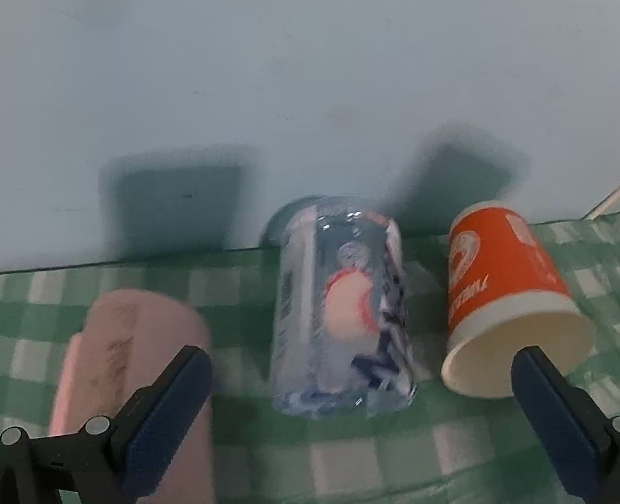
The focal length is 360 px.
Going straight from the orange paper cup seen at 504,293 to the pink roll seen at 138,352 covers 15.7 centimeters.
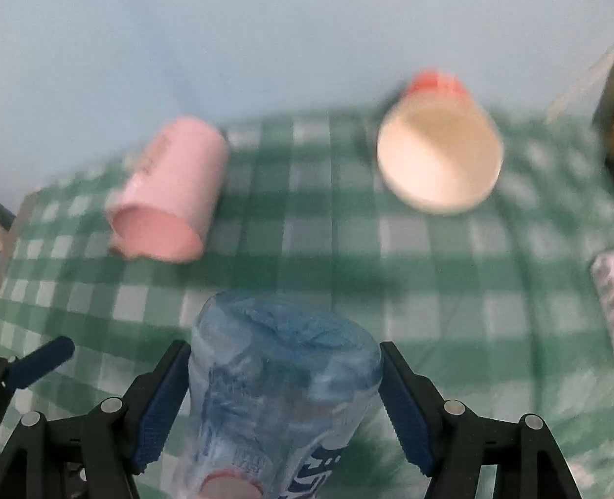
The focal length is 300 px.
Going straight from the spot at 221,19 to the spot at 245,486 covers 30.6 centimeters.
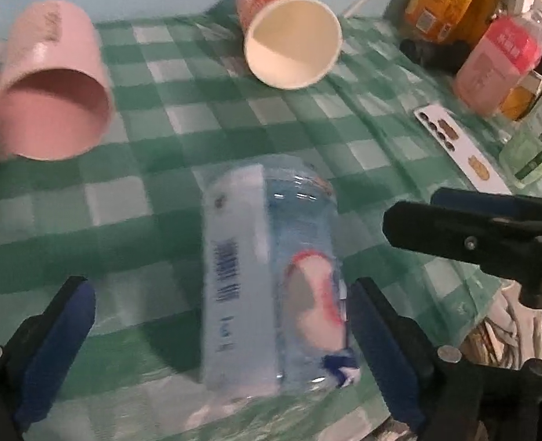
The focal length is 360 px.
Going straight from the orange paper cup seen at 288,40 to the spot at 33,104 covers 23.6 centimeters.
